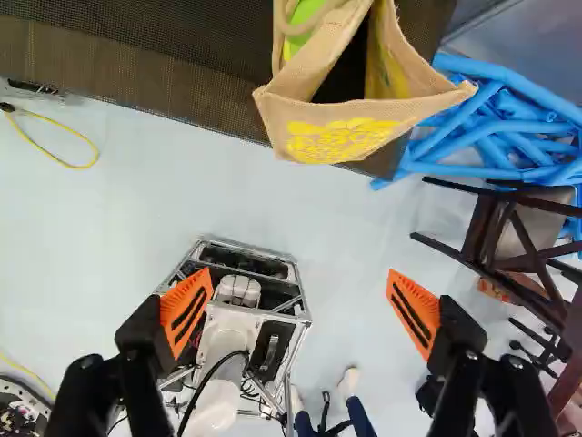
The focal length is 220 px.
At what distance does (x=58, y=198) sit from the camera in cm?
106.7

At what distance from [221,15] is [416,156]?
3.307ft

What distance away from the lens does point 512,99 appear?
3.330 ft

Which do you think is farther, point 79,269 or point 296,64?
point 79,269

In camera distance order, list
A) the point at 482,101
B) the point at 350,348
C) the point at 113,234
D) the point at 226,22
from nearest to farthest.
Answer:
the point at 226,22, the point at 482,101, the point at 113,234, the point at 350,348

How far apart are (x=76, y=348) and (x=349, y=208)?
6.330ft

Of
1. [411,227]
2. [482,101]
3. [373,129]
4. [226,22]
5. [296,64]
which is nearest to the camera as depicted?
[296,64]

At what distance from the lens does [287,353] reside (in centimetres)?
82.2

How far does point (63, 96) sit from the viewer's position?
33.39 inches

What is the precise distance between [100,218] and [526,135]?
2316 millimetres

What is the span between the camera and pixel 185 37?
424mm

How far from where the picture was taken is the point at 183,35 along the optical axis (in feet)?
1.387

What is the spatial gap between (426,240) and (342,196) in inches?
22.33

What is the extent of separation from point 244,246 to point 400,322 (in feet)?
4.230

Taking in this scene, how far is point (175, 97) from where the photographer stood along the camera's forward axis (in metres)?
0.452

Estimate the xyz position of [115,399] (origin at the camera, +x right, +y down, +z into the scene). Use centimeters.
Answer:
(-9.2, 8.6, 10.3)

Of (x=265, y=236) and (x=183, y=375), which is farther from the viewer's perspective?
(x=265, y=236)

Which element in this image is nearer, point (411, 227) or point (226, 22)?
point (226, 22)

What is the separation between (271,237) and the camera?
4.189 ft

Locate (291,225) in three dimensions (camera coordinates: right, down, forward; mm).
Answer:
(-50, -6, 1269)

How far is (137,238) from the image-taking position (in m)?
1.179

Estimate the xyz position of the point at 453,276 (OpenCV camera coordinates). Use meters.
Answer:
(1.099, 0.359, 1.541)

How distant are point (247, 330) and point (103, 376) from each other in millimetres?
734
